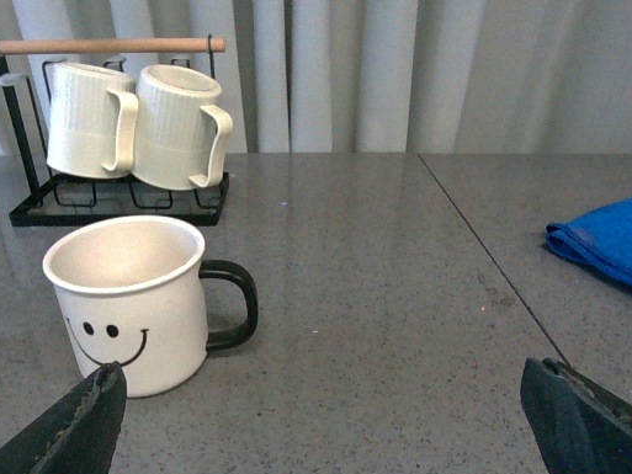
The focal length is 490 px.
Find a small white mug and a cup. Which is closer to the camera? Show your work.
Small white mug: at (182, 136), depth ≈ 45.6 cm
Cup: at (125, 275), depth ≈ 35.1 cm
Depths: 35.1 < 45.6
Closer: cup
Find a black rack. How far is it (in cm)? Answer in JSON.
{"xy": [67, 200], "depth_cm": 59.4}
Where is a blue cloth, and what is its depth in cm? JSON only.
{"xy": [617, 238], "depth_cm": 43.9}
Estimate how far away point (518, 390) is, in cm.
31.3
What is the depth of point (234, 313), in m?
0.390
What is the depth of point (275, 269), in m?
0.451
